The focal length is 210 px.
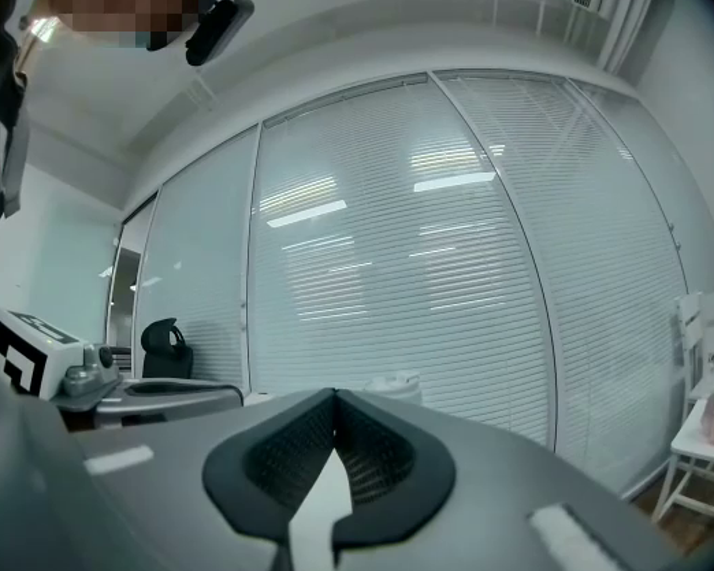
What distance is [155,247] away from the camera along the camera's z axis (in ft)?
3.491

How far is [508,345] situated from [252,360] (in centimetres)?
93.3

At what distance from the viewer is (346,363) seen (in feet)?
2.226

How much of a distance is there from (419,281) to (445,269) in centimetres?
9.9

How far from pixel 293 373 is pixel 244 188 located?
0.977m

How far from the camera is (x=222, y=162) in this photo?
42.59 inches

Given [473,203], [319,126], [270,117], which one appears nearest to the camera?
[473,203]

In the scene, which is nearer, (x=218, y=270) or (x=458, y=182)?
(x=458, y=182)

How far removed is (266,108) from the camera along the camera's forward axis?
113.9 cm

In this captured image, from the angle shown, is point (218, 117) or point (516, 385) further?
point (218, 117)

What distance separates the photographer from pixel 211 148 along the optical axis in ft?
3.802

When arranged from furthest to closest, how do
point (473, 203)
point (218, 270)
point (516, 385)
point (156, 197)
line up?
point (156, 197)
point (218, 270)
point (473, 203)
point (516, 385)

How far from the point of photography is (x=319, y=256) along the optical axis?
0.786m

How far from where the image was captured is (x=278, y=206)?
0.884 m

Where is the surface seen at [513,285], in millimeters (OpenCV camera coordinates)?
(530, -1, 615)

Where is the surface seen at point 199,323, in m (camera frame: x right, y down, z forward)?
(-0.776, 0.191, 0.833)

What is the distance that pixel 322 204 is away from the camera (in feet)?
2.746

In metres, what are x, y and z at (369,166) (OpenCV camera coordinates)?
(0.065, -0.524, 0.835)

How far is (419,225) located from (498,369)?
55.9 cm

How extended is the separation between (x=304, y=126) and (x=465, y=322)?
1.280 metres

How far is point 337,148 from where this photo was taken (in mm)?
899

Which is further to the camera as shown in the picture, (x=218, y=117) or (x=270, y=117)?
(x=218, y=117)

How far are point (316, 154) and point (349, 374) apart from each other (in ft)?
3.323
